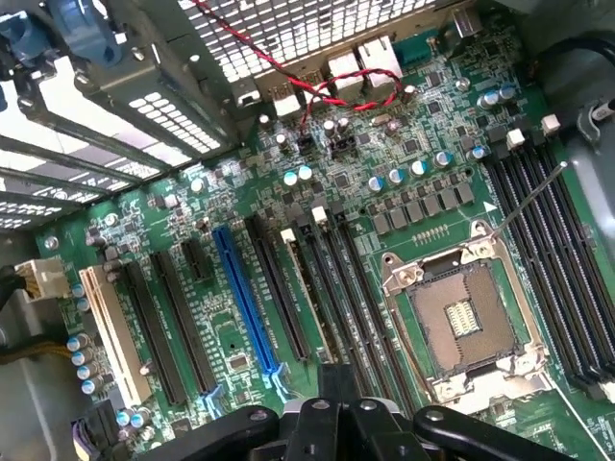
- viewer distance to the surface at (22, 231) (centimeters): 23.3
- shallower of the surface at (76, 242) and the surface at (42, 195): surface at (42, 195)
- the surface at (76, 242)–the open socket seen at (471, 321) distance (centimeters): 24.7
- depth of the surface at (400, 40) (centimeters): 21.1
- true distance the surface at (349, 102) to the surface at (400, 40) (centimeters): 4.3
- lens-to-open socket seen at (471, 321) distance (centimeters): 22.2
